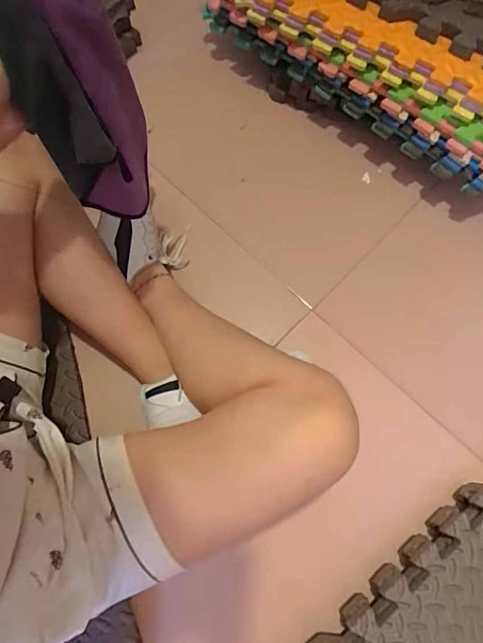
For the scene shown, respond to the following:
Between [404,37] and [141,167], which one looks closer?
[141,167]

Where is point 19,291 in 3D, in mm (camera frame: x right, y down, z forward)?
(-279, -37, 572)

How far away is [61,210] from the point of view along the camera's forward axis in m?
0.58

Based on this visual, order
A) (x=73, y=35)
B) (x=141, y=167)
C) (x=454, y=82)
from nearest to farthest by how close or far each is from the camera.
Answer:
(x=73, y=35)
(x=141, y=167)
(x=454, y=82)

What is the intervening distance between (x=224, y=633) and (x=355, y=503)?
259 millimetres

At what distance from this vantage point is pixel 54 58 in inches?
14.12

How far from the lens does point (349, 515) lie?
0.68 m

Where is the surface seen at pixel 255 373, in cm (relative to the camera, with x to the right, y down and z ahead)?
(1.6, 5.9, 51.9)

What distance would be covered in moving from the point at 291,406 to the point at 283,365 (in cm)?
6.3

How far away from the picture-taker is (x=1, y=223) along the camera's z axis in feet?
1.80

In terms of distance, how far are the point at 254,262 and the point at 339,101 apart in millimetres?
332

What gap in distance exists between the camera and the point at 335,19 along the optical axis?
2.460 ft

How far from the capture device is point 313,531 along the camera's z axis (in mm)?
675

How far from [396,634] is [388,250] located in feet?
1.90

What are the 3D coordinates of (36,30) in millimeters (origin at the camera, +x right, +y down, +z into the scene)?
(-159, -225, 352)

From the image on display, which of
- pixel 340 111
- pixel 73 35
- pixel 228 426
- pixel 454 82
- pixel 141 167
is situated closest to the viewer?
pixel 73 35

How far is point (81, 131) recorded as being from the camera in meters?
0.40

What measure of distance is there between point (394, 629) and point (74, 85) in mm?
686

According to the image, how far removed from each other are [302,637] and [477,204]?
774 millimetres

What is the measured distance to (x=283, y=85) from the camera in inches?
33.42

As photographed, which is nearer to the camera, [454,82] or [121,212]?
[121,212]

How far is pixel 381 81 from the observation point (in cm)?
73.5

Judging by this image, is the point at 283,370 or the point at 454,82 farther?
the point at 454,82
